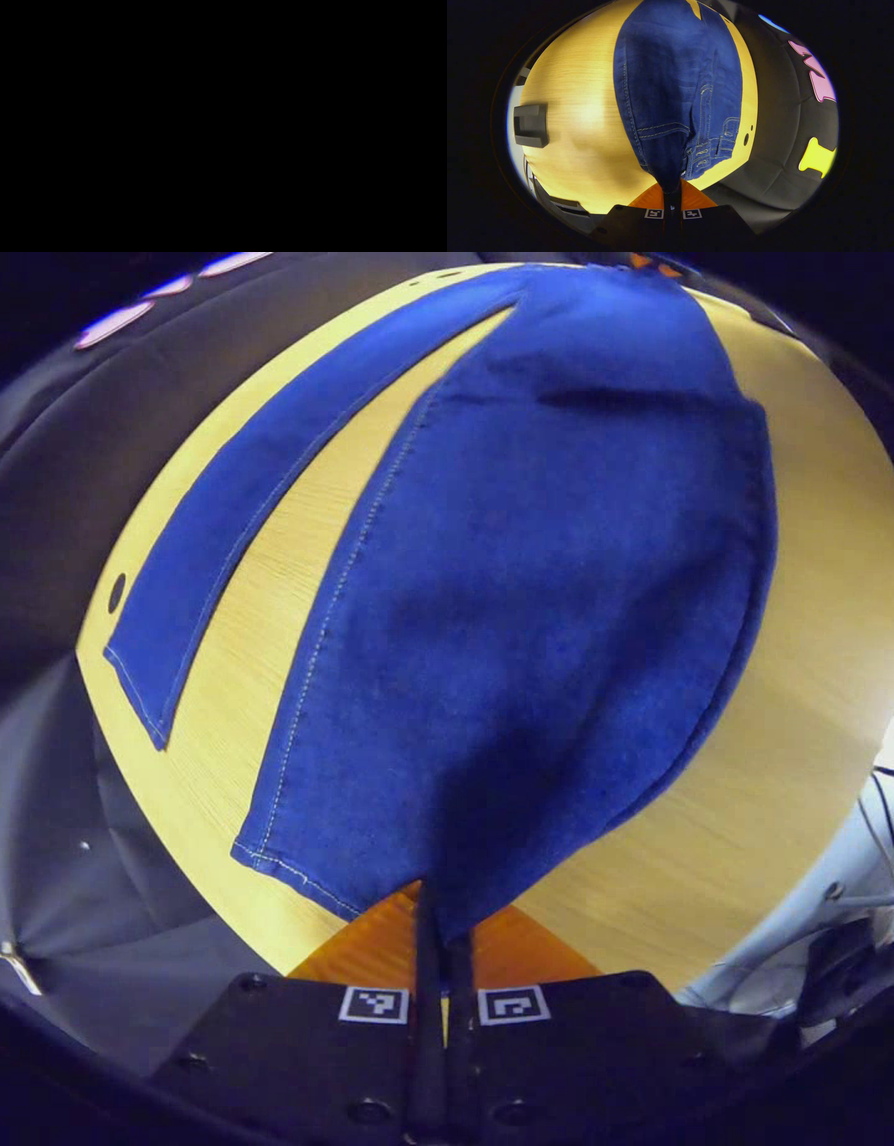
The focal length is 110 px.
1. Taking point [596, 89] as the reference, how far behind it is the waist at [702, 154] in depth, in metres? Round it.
0.08
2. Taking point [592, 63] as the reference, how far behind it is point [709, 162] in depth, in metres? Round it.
0.12
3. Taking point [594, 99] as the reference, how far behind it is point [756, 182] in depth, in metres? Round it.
0.27
